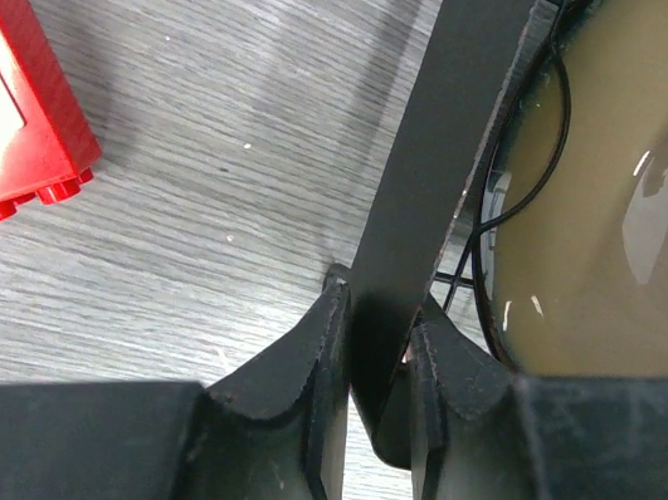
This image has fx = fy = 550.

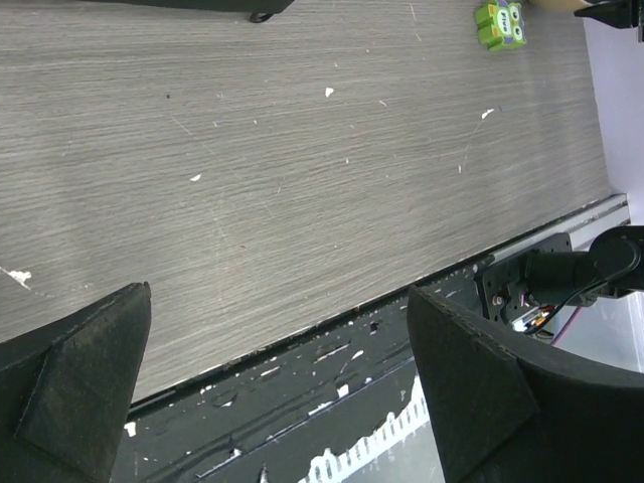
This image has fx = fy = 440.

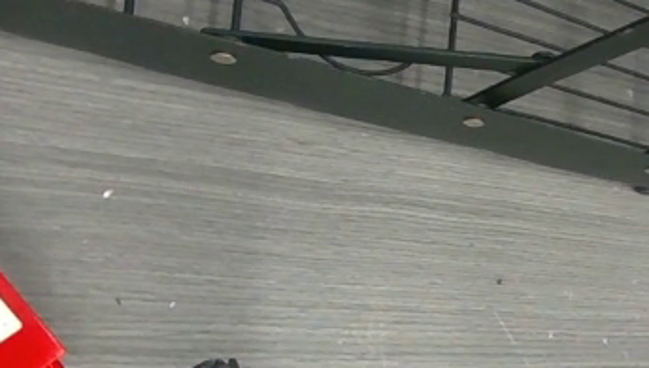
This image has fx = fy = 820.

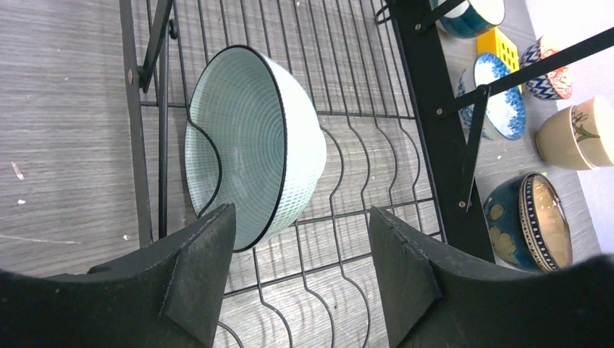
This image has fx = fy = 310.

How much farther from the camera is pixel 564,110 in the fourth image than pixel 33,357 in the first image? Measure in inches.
13.4 inches

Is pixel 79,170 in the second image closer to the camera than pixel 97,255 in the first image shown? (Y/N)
N

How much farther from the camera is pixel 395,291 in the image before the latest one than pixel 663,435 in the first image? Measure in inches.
12.5 inches

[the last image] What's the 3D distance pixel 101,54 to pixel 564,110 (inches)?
25.6 inches

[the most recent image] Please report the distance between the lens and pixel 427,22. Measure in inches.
12.5 inches

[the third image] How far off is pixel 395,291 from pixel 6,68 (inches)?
6.5 inches

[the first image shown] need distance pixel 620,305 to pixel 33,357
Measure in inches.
8.4 inches

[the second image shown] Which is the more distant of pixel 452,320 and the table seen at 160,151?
the table seen at 160,151

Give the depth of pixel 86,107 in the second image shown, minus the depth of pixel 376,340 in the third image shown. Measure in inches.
-2.9 inches

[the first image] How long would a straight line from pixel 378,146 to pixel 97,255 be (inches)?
3.7 inches

